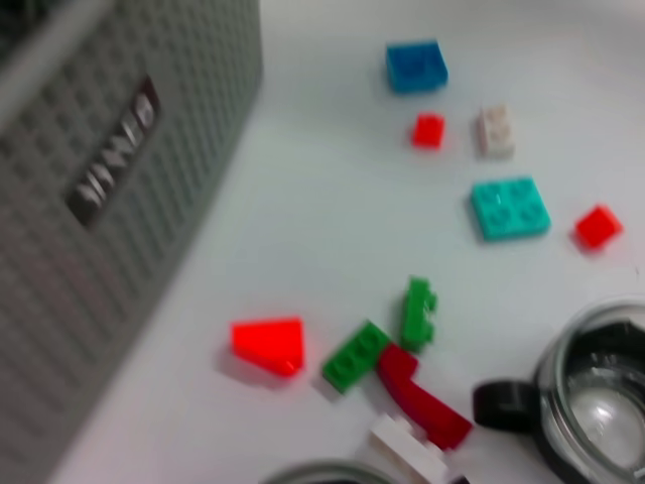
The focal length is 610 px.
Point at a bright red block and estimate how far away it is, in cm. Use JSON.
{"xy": [269, 343], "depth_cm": 26.6}
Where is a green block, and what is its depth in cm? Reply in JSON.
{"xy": [359, 353], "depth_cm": 26.8}
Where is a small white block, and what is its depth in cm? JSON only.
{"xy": [496, 131], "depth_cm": 34.1}
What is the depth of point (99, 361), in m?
0.243
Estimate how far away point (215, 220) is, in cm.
32.4
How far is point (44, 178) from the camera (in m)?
0.180
